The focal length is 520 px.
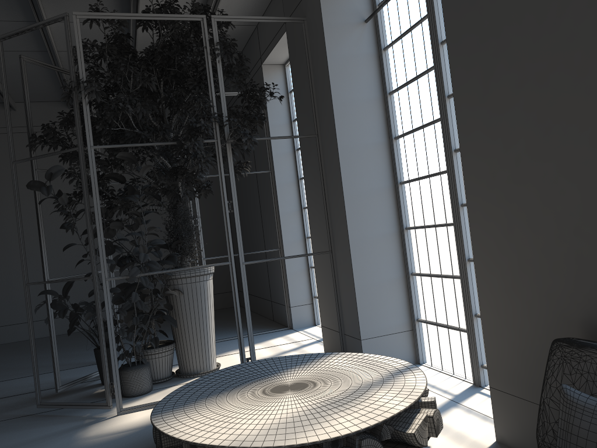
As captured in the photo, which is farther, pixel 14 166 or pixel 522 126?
pixel 14 166

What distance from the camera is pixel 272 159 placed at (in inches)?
288

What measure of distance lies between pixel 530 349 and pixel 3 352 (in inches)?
327

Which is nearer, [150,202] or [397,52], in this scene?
[397,52]

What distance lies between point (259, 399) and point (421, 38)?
3.08 metres

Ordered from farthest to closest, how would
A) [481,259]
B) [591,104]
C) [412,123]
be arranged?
[412,123] > [481,259] > [591,104]

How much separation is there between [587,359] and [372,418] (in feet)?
3.39

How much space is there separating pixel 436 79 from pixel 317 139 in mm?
1360

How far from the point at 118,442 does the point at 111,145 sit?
2357 mm

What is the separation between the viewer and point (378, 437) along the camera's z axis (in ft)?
8.47

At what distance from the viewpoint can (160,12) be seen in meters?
4.96

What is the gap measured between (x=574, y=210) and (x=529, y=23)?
0.91 metres

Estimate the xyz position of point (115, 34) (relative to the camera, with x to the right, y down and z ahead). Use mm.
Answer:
(-2039, -2111, 5769)

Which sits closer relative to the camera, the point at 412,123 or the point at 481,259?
the point at 481,259

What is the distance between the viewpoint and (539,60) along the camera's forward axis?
2.40 meters

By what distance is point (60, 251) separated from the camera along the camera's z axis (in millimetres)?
9575

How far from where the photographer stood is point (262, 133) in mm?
7654

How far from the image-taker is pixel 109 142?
4.93 metres

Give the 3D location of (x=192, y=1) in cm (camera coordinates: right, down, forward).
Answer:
(-100, -211, 491)

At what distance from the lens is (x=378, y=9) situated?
4565mm

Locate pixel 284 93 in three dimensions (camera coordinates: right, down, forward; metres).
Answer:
(-0.20, -1.88, 7.41)

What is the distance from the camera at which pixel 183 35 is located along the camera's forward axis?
576 centimetres

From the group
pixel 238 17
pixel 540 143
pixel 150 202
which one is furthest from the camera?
pixel 150 202
